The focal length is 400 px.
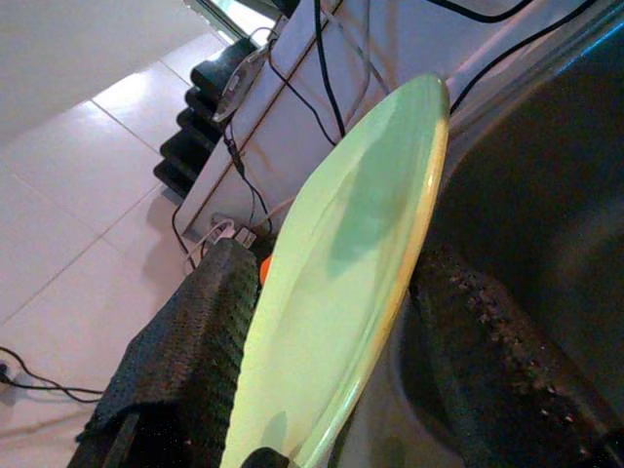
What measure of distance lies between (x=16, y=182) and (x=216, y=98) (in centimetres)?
47.4

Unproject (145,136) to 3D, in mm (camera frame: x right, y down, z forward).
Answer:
(-418, -240, 982)

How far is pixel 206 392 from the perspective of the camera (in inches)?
2.53

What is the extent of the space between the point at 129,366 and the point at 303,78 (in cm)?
51.2

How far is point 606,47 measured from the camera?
31.4 cm

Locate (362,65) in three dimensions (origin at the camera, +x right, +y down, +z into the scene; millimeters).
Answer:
(64, -203, 477)

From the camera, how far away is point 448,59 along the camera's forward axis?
0.442 metres

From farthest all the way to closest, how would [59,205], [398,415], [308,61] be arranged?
[59,205], [308,61], [398,415]

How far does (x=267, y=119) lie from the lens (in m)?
0.599

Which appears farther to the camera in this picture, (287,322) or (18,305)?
(18,305)

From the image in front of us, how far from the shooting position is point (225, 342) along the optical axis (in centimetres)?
7.3

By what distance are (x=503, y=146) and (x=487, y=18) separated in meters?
0.121

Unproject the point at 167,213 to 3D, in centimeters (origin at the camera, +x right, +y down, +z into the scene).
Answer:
(-34.7, -4.3, 93.8)

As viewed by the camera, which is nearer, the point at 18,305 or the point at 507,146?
the point at 507,146

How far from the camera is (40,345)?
2.314 ft

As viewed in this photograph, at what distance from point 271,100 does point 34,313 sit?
59.2cm

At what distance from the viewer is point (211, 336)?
2.67 inches

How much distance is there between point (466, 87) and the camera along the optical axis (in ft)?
1.474

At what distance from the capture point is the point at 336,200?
24.3 cm

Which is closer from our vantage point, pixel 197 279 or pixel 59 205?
pixel 197 279

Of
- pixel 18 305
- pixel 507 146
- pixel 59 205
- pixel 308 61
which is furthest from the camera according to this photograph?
pixel 59 205

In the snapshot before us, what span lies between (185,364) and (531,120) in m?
0.397

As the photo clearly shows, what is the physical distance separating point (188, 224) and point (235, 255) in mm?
873
